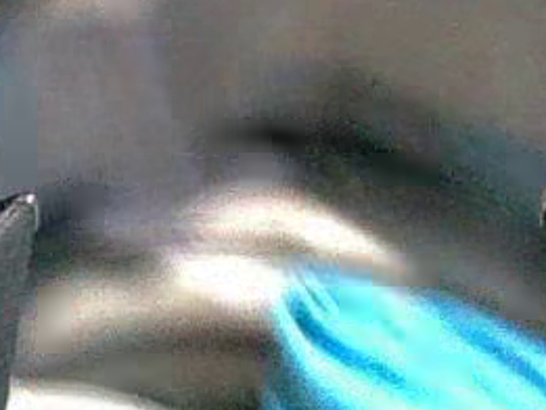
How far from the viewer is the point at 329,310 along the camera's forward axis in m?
0.270

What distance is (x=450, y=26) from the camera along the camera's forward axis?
20.8 cm

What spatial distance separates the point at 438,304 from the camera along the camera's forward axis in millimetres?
266

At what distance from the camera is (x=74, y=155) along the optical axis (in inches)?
7.77

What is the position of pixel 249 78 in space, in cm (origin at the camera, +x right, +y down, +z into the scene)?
(-0.6, -3.2, 21.6)

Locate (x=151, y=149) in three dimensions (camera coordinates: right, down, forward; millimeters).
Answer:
(-30, -14, 209)

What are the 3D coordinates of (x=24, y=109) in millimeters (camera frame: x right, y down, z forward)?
(-56, -21, 187)

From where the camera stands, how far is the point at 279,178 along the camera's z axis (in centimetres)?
25.0

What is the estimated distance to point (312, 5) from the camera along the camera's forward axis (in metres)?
0.214

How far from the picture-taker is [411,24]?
0.212m

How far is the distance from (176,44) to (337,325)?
109 mm

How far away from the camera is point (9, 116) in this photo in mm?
186

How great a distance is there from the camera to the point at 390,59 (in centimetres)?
22.3
